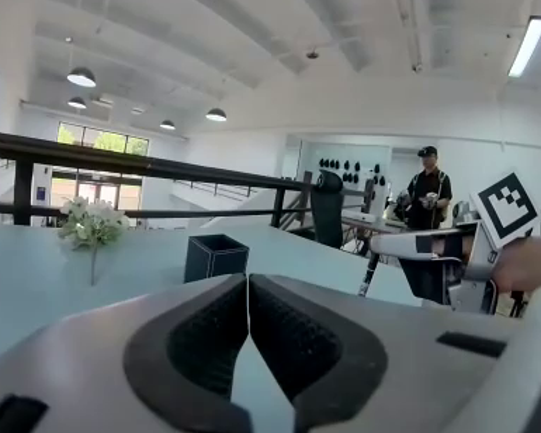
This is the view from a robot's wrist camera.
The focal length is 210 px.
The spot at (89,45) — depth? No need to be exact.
Roughly 2.9 m
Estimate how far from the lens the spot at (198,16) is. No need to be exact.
Roughly 2.7 m
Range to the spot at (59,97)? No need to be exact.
Roughly 3.6 m
